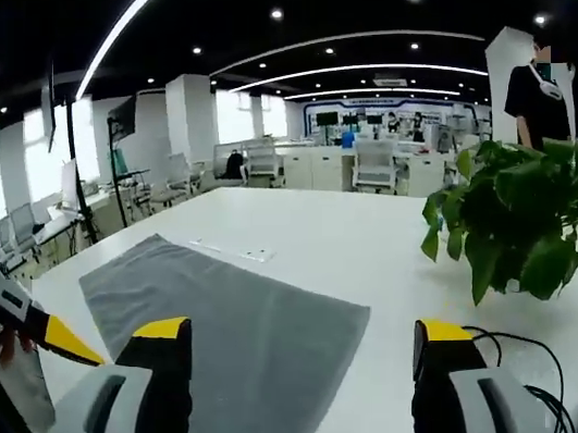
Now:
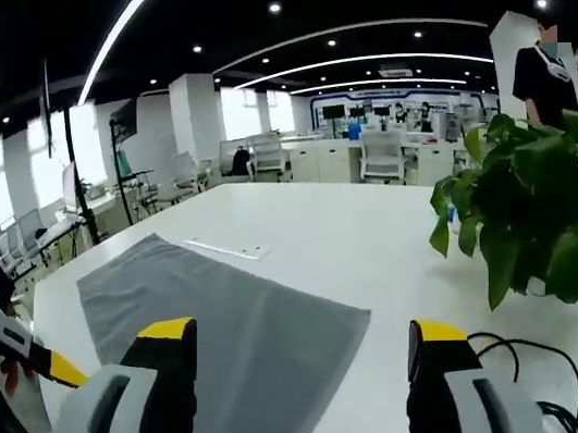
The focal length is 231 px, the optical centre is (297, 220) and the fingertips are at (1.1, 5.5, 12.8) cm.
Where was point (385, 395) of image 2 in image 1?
[387, 389]
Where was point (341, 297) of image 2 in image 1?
[342, 295]
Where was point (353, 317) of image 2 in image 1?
[356, 313]
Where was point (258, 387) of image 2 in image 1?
[274, 377]
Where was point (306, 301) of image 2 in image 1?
[315, 300]
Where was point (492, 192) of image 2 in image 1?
[477, 207]
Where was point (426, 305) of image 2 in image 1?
[419, 303]
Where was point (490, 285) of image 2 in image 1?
[473, 285]
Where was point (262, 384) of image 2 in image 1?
[278, 374]
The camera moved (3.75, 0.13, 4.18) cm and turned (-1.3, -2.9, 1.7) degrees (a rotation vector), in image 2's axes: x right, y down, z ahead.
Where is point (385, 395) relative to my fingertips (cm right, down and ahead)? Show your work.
Match in image 1: (387, 389)
Lens distortion: too large to triangulate
Estimated depth ≈ 18.6 cm
Right of the camera ≈ 9.8 cm
Down from the camera ≈ 19.3 cm
Offset = (right, down, depth) - fingertips = (9.8, 19.3, 18.6) - (1.1, 5.5, 12.8) = (8.7, 13.8, 5.8) cm
Would closing now pinch that exact spot? no
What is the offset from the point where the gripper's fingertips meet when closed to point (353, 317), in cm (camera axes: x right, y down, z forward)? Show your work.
Match in image 1: (356, 313)
Lens distortion: small
Corrected for the turn = (356, 313) rotated by (1.3, 2.9, -1.7) degrees = (371, 306)
Disparity in x = 371 - 353 = 18 px
Pixels from centre = 371 - 297 = 74 px
Depth = (focal length · move right - pixels from centre · move ahead) / disparity = (231 · 3.75 - 74 · 4.18) / 18 = (866.25 - 309.32) / 18 = 556.93 / 18 = 30.9 cm
Right of the camera ≈ 8.2 cm
Down from the camera ≈ 14.1 cm
Offset = (right, down, depth) - fingertips = (8.2, 14.1, 30.9) - (1.1, 5.5, 12.8) = (7.1, 8.6, 18.1) cm
Would closing now pinch that exact spot? no
